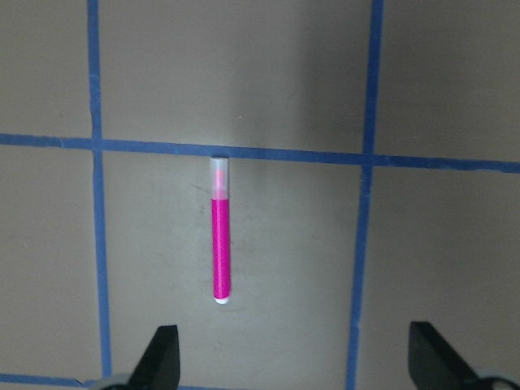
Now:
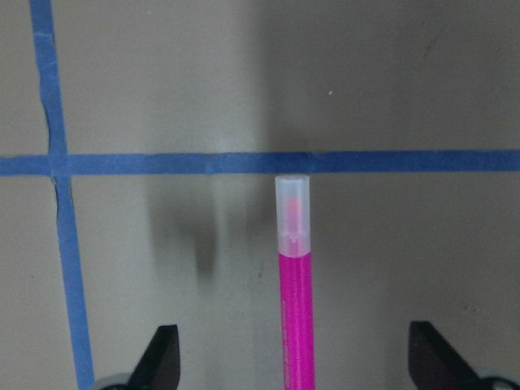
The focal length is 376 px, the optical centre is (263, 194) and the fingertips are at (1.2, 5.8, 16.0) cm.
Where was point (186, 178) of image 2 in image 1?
[164, 156]
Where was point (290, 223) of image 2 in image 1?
[216, 182]
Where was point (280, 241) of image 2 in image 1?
[211, 192]
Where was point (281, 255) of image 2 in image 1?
[212, 200]
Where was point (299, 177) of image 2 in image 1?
[222, 158]
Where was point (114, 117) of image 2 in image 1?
[128, 119]
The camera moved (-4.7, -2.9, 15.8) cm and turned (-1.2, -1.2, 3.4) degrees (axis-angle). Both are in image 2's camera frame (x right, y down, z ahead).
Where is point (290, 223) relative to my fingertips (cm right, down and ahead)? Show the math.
In image 1: (216, 182)
Lens distortion: small
With the camera's turn undone = (216, 182) rotated by (1.2, 1.2, -3.4) degrees = (223, 177)
Disparity in x = 223 - 290 = -67 px
Pixels from centre = 223 - 263 = -40 px
Depth = (focal length * move right - pixels from centre * move ahead) / disparity = (376 * (-4.7) - (-40) * 15.8) / (-67) = (-1767.2 - (-632)) / (-67) = -1135.2 / (-67) = 16.9 cm
Right of the camera = (x - centre x) * depth / focal length = (290 - 263) * 16.9 / 376 = 1.2 cm
Down from the camera = (y - centre y) * depth / focal length = (223 - 194) * 16.9 / 376 = 1.3 cm
From the fingertips = (right, down, depth) - fingertips = (1.2, 1.3, 16.9) - (1.2, 5.8, 16.0) = (0.0, -4.5, 0.9) cm
Between the fingers? no
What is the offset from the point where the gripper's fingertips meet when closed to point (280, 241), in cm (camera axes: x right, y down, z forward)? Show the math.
In image 1: (211, 192)
Lens distortion: small
With the camera's turn undone = (211, 192) rotated by (1.2, 1.2, -3.4) degrees = (219, 187)
Disparity in x = 219 - 280 = -61 px
Pixels from centre = 219 - 263 = -44 px
Depth = (focal length * move right - pixels from centre * move ahead) / disparity = (376 * (-4.7) - (-44) * 15.8) / (-61) = (-1767.2 - (-695.2)) / (-61) = -1072 / (-61) = 17.6 cm
Right of the camera = (x - centre x) * depth / focal length = (280 - 263) * 17.6 / 376 = 0.8 cm
Down from the camera = (y - centre y) * depth / focal length = (241 - 194) * 17.6 / 376 = 2.2 cm
From the fingertips = (right, down, depth) - fingertips = (0.8, 2.2, 17.6) - (1.2, 5.8, 16.0) = (-0.4, -3.6, 1.6) cm
Between the fingers? no
